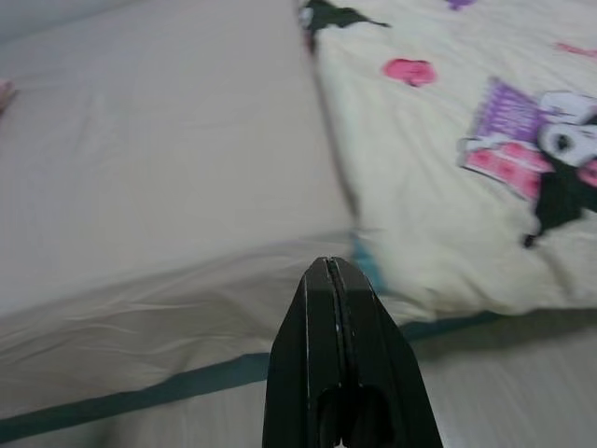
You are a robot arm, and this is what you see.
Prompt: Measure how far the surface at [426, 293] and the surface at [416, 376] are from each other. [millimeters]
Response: roughly 413 millimeters

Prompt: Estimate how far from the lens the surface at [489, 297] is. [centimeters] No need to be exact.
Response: roughly 47 centimeters

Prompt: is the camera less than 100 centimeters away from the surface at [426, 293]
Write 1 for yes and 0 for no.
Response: 1

